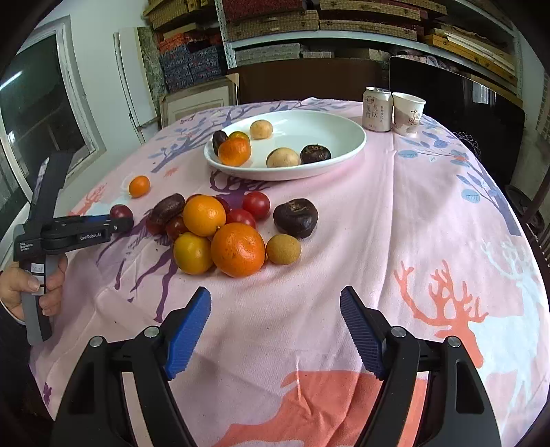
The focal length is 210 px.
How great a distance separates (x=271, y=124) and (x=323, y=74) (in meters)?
0.885

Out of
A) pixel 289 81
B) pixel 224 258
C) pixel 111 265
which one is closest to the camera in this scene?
pixel 224 258

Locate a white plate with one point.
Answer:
[344,151]

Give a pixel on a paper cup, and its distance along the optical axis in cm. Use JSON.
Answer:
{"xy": [408, 113], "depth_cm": 30.2}

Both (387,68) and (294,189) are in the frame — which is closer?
(294,189)

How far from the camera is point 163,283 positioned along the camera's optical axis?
18.4cm

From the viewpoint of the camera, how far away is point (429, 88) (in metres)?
0.646

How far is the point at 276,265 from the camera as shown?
0.184m

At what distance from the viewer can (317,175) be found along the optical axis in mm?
266

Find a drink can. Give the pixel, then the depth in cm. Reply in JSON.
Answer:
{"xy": [377, 108], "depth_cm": 32.8}

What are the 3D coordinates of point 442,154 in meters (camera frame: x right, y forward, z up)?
(0.300, 0.273, 0.145)

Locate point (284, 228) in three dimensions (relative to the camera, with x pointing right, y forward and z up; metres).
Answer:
(0.007, 0.198, 0.005)

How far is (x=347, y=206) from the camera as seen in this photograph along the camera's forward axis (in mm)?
223

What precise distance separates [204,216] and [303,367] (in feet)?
0.447

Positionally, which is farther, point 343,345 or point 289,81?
point 289,81

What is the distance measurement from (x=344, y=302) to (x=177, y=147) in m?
0.489

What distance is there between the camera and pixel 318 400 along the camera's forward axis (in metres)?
0.104

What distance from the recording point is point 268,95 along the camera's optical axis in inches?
41.14

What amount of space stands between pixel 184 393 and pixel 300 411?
83 millimetres

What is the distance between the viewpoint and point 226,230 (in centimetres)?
16.5
